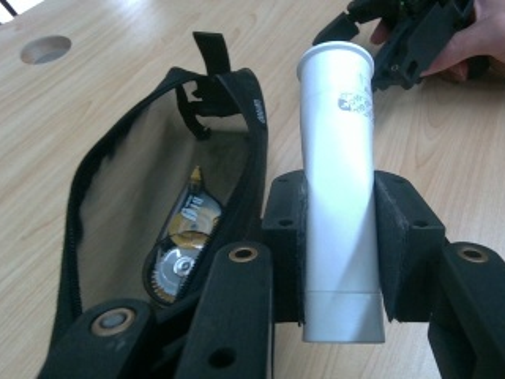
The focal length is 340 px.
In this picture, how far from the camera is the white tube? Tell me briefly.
4 inches or so.

